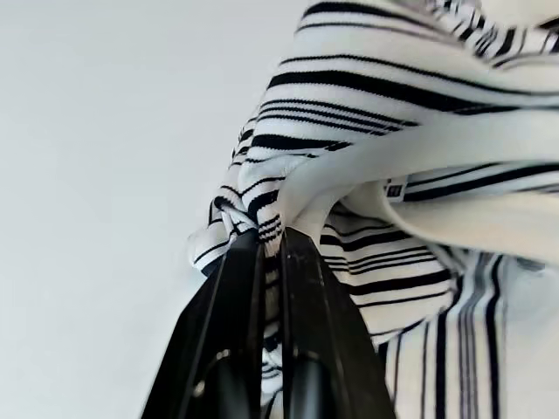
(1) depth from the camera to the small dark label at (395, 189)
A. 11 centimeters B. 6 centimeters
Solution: A
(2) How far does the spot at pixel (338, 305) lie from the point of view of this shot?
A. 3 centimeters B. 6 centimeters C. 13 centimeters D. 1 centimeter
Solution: B
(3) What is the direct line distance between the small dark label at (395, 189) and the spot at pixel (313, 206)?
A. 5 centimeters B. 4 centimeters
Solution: B
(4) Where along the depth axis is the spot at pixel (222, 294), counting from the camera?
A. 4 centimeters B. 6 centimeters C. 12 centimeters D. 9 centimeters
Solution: B
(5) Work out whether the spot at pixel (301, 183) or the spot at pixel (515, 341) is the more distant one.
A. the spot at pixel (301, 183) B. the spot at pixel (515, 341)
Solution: B
